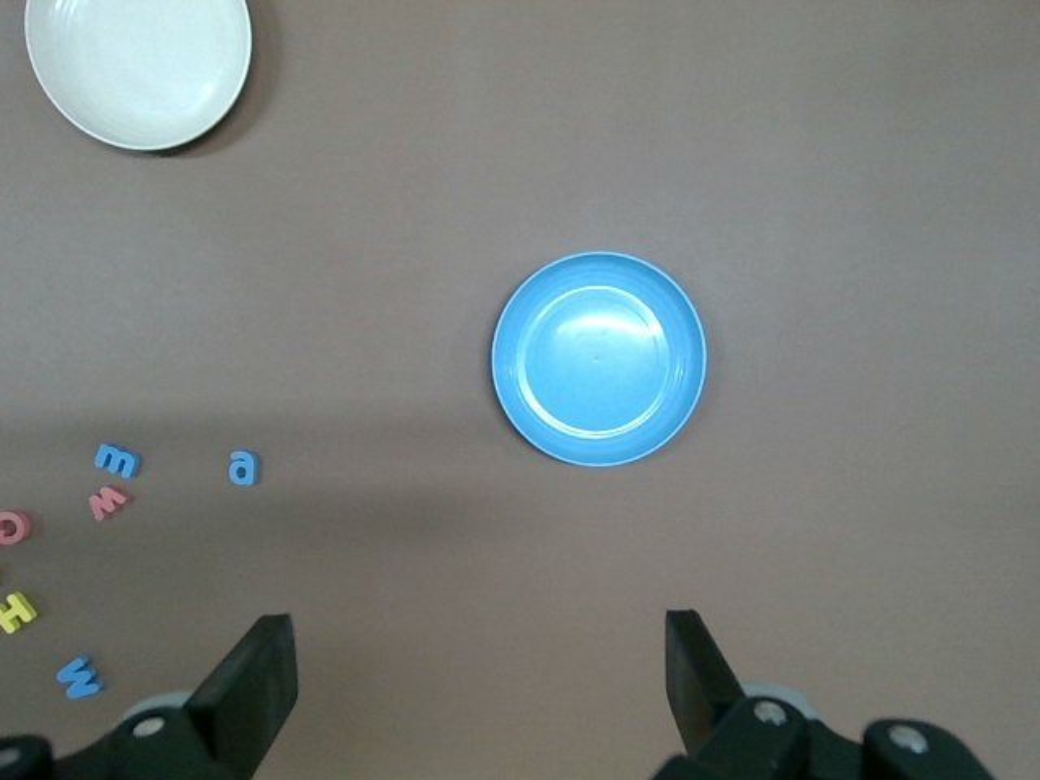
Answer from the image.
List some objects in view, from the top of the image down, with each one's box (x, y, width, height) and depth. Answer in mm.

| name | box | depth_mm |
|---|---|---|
| white plate | [24, 0, 228, 151] | 577 |
| blue plate | [492, 252, 215, 214] | 595 |
| blue letter | [94, 444, 46, 34] | 600 |
| blue letter | [229, 450, 31, 36] | 605 |
| blue letter | [57, 655, 47, 44] | 621 |

